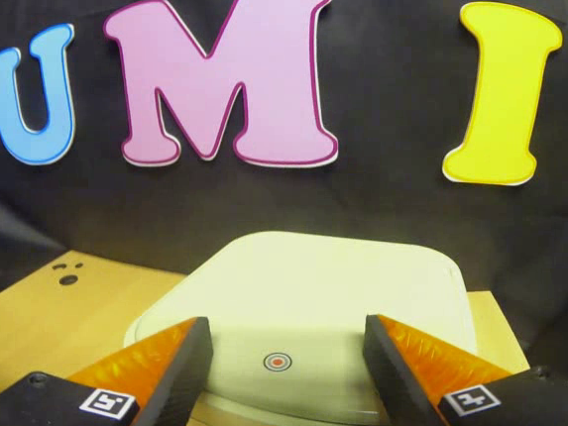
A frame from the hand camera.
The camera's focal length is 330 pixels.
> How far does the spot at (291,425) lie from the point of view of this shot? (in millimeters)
118 mm
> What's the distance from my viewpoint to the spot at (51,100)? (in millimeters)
435 mm
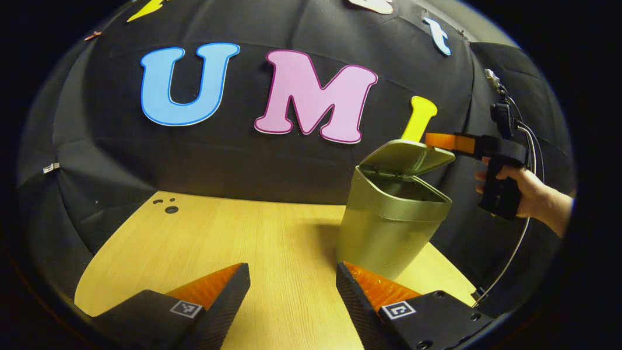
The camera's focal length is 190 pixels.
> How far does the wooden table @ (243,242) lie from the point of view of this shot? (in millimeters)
480 mm
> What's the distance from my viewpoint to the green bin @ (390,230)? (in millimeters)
321 mm
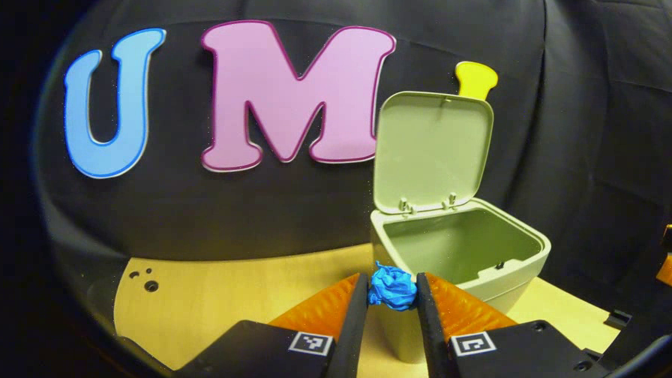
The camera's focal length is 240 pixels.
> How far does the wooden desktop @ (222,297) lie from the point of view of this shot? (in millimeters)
481 mm
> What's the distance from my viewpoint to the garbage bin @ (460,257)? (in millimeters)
403 mm
